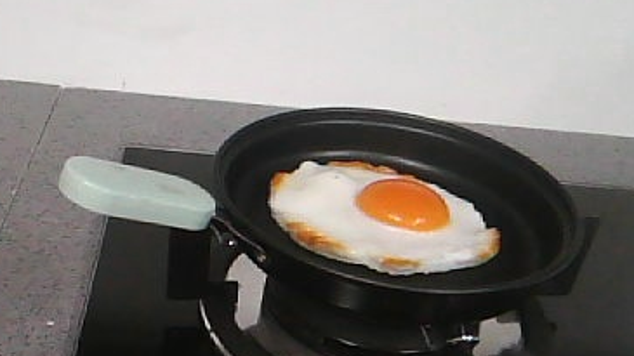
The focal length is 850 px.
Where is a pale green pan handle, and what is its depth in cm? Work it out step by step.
Pixel: (117, 190)
Opposite edges: (59, 177), (214, 211)
Span in pixels = √((214 - 59)² + (211 - 177)²) = 159 px
Physical span ≈ 6.3 cm
Distance = focal length × physical span / span in pixels = 850 × 6.3 / 159 = 33.7 cm
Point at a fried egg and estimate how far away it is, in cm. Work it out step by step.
Pixel: (379, 219)
Opposite edges: (271, 187), (497, 251)
Span in pixels = √((497 - 271)² + (251 - 187)²) = 235 px
Physical span ≈ 10.7 cm
Distance = focal length × physical span / span in pixels = 850 × 10.7 / 235 = 38.7 cm
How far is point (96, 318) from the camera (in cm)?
43.6
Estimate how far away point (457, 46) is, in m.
0.65
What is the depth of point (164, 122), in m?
0.64
